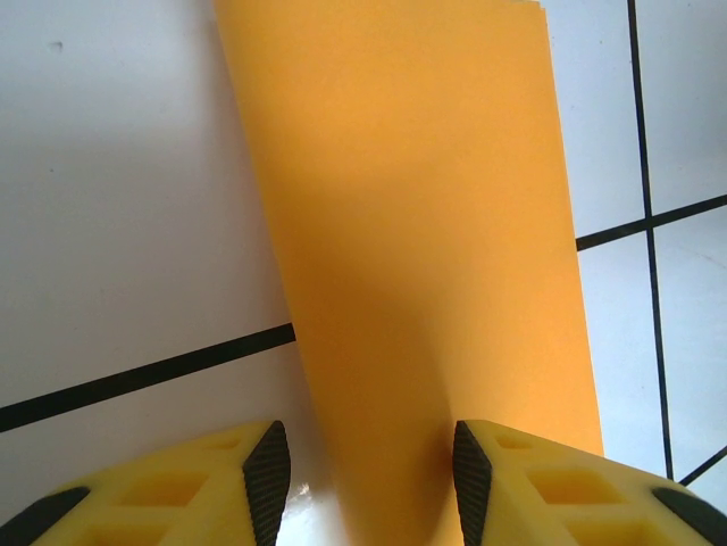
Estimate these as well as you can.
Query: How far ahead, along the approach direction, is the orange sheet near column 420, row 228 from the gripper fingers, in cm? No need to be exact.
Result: 3
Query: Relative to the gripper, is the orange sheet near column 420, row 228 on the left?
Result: No.
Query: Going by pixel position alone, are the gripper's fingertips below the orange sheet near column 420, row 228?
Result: Yes.
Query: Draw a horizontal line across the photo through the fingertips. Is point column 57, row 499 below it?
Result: Yes.
